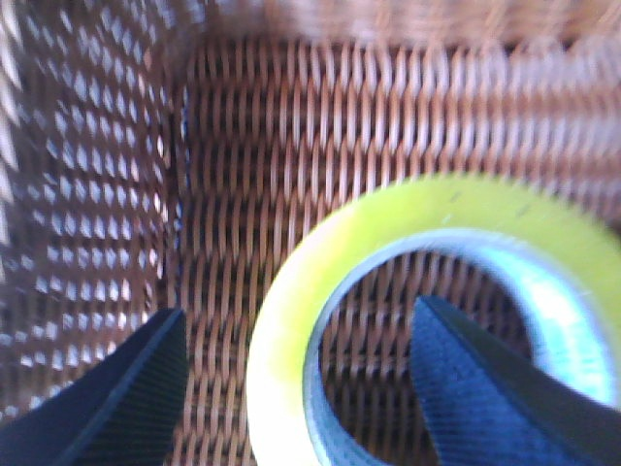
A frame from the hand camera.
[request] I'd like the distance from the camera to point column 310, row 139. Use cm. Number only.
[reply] 19.7
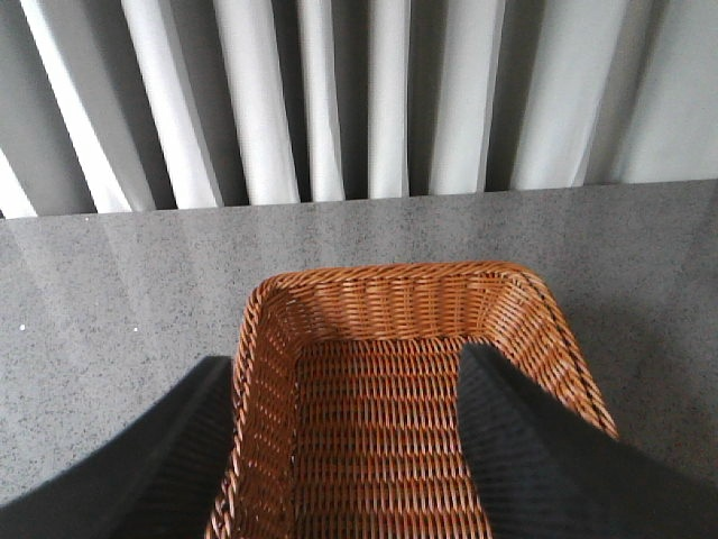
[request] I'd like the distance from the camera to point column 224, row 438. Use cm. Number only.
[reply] 10.4
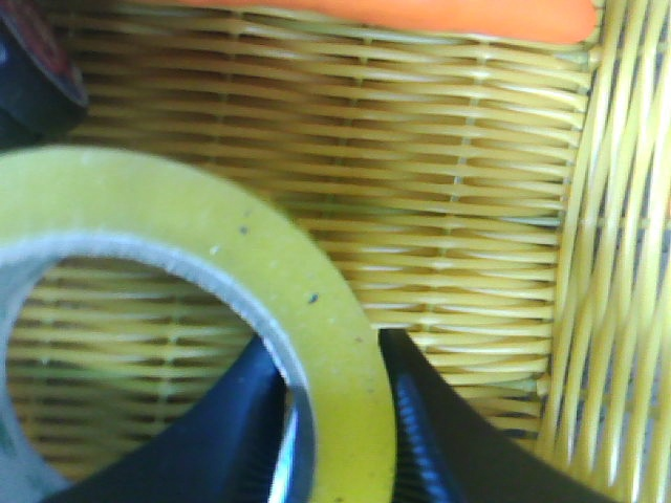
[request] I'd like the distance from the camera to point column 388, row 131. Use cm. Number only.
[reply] 14.2
